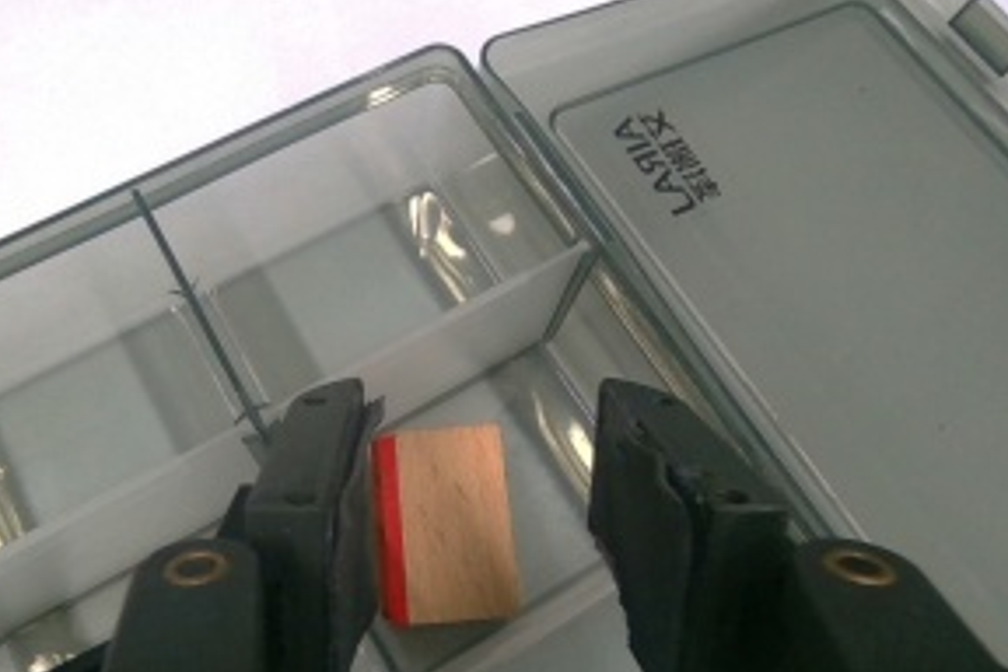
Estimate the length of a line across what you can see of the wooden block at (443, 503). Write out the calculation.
Physical span ≈ 3.4 cm
Edge pixels: (438, 432), (453, 621)
Span in pixels = √((453 − 438)² + (621 − 432)²) = 190 px
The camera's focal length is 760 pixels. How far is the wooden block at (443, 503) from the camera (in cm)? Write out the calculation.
Distance from the camera = focal length × physical span / span in pixels = 760 × 3.4 / 190 = 13.6 cm
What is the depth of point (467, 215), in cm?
17.7
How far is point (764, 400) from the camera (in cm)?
14.9
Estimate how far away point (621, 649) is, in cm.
14.9
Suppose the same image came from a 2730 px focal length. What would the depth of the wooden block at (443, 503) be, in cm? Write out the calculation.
Distance from the camera = focal length × physical span / span in pixels = 2730 × 3.4 / 190 = 48.9 cm
